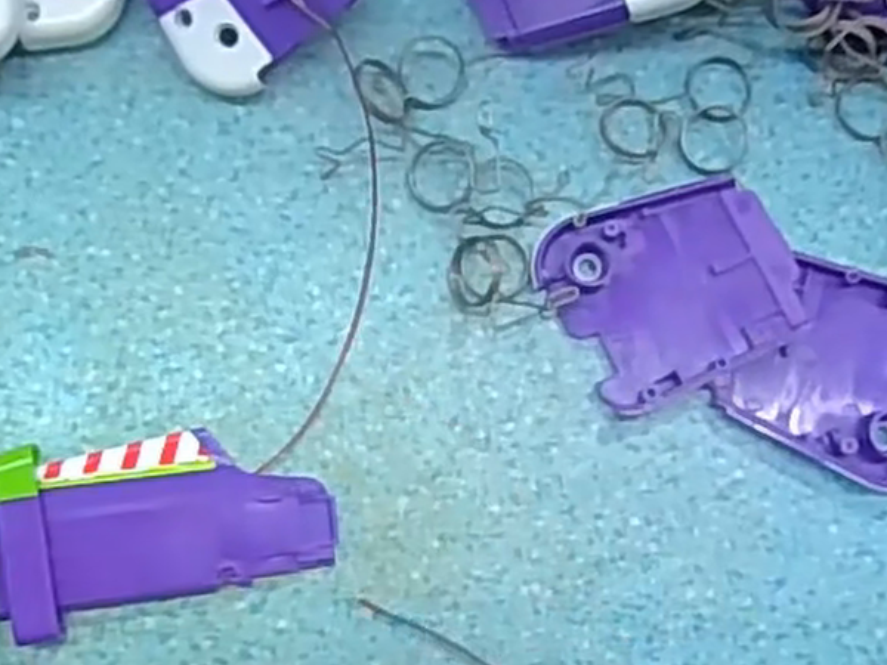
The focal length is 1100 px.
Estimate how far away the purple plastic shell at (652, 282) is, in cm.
28.6
